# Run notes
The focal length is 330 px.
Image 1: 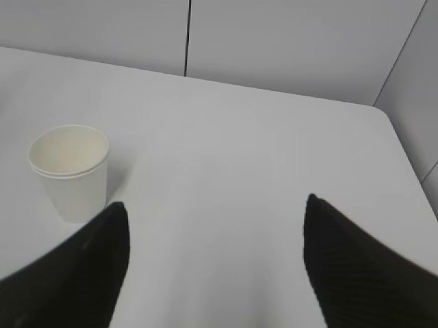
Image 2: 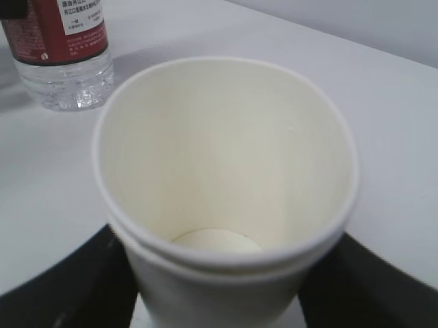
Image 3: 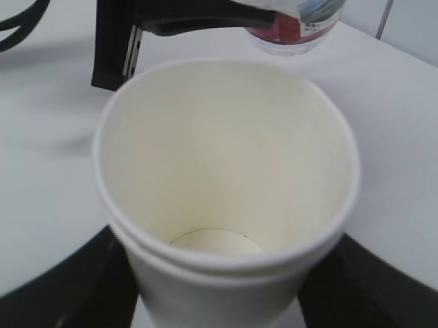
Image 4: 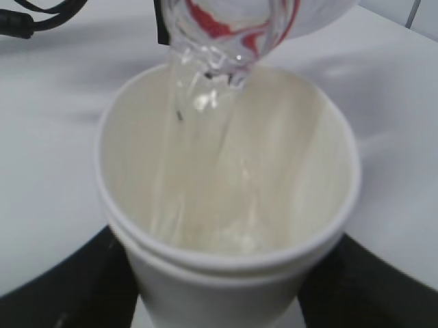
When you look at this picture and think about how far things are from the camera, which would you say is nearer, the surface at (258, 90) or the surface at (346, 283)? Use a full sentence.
Of the surface at (258, 90) and the surface at (346, 283), the lower depth value goes to the surface at (346, 283).
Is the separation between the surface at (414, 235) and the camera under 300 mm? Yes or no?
Yes.
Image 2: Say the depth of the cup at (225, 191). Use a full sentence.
The depth of the cup at (225, 191) is 135 mm.
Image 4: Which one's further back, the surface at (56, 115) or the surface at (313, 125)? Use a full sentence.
Between the surface at (56, 115) and the surface at (313, 125), the object deeper in the scene is the surface at (56, 115).
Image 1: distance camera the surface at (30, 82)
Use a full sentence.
The surface at (30, 82) sits 552 mm from the camera.
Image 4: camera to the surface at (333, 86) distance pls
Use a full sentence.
The z-distance from the camera to the surface at (333, 86) is 323 mm.
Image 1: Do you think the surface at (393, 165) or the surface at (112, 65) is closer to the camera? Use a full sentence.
In the comparison between the surface at (393, 165) and the surface at (112, 65), the closer to the camera is the surface at (393, 165).
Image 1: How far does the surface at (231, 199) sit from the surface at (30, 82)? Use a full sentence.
Taking depth into account, the surface at (30, 82) and the surface at (231, 199) are 388 mm apart.
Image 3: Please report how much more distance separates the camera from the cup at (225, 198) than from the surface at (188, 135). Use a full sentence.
Subtracting the depth of the surface at (188, 135) from that of the cup at (225, 198) gives 22 mm.
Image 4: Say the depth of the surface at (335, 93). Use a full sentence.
The surface at (335, 93) lies at roughly 312 mm from the camera.
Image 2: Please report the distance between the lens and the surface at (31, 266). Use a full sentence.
The depth at the surface at (31, 266) is 159 mm.
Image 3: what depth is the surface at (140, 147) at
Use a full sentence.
The camera is separated from the surface at (140, 147) by 105 mm.
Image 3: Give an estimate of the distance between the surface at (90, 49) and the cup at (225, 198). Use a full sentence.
The distance separating the surface at (90, 49) and the cup at (225, 198) is roughly 379 mm.
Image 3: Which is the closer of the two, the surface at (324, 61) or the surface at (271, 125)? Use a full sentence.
Out of the surface at (324, 61) and the surface at (271, 125), closest to the camera is the surface at (271, 125).
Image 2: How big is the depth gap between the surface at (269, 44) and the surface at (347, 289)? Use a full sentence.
The surface at (269, 44) is farther from the camera than the surface at (347, 289) by 292 mm.
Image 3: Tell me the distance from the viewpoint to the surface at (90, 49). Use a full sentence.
The distance from the camera to the surface at (90, 49) comes out to 441 mm.
